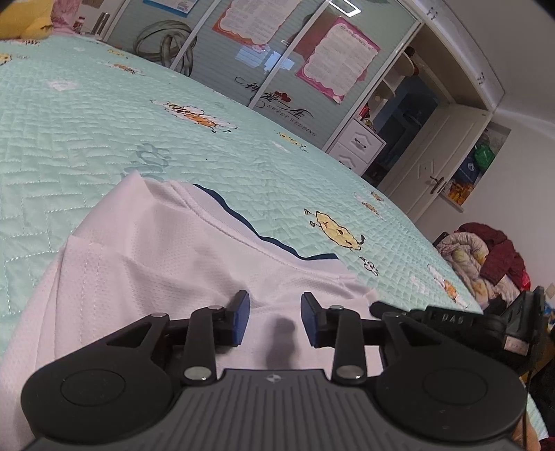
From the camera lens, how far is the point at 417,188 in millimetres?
2338

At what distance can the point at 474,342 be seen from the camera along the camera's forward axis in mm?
153

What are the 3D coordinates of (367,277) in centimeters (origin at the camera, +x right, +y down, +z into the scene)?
(11.5, 5.2, 30.1)

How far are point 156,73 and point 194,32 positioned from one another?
124.8 centimetres

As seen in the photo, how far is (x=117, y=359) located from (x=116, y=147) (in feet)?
0.684

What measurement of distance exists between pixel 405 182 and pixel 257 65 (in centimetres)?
196.7

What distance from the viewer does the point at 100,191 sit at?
5.73 inches

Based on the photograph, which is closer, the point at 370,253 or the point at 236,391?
the point at 236,391

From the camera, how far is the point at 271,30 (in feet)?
4.628

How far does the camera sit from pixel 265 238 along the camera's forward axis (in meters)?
0.223

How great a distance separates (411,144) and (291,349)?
3272mm

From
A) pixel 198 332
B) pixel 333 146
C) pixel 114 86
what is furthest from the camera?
pixel 333 146

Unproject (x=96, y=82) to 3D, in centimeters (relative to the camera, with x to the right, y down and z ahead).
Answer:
(-29.4, -25.3, 29.4)

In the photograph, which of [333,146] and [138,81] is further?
[333,146]

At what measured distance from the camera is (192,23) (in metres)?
1.297

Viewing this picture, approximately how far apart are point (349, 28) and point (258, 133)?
1651 millimetres

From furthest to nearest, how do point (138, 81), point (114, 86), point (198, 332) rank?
1. point (138, 81)
2. point (114, 86)
3. point (198, 332)

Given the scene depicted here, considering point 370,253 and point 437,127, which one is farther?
point 437,127

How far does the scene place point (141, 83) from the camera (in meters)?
0.424

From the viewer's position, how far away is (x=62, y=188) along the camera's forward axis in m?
0.124

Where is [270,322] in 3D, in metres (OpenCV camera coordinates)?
(-0.002, 0.051, 0.145)

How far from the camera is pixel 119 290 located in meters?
0.105

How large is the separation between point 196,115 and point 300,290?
406mm
